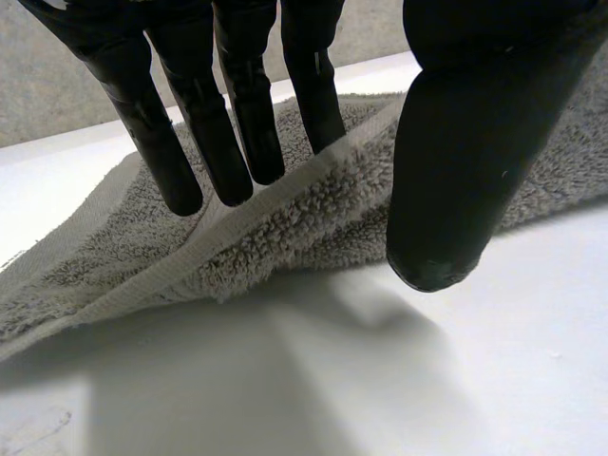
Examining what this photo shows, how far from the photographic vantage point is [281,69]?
2.211 ft

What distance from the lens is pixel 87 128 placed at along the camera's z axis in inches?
22.11

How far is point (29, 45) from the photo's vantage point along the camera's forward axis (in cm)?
50.5

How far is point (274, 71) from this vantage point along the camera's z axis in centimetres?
67.0

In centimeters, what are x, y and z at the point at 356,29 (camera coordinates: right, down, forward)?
(10.0, -38.7, 71.3)

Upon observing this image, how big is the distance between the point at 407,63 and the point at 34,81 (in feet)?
1.98

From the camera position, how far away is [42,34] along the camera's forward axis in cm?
50.8

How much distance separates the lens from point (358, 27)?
712mm

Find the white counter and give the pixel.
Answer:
[400,380]

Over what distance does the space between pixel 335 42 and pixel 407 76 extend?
18.0 cm

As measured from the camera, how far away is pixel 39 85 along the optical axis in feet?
1.73

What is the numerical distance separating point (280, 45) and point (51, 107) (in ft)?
1.24

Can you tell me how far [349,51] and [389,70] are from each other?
0.406 ft

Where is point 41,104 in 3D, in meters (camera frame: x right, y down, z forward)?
(-0.382, -0.185, 0.535)

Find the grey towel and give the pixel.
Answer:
(285,234)

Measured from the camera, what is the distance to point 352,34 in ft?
2.34
